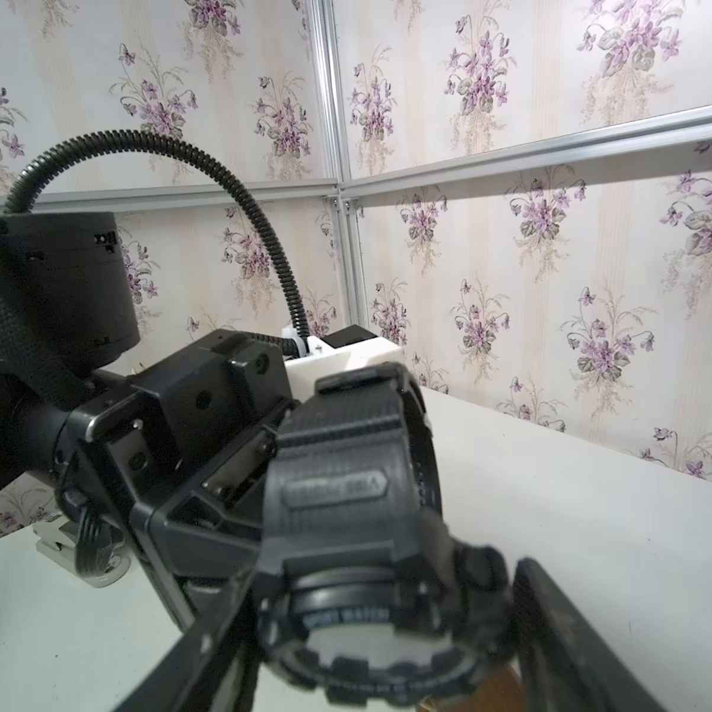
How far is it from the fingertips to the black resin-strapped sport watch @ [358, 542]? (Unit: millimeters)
29 millimeters

